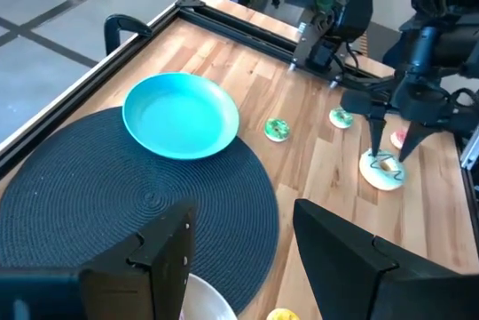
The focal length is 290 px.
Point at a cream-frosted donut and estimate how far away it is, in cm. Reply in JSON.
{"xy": [383, 172], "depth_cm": 53.3}
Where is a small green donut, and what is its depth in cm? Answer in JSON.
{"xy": [277, 129], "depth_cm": 56.0}
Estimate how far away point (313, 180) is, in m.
0.519
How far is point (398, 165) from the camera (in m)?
0.544
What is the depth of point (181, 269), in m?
0.081
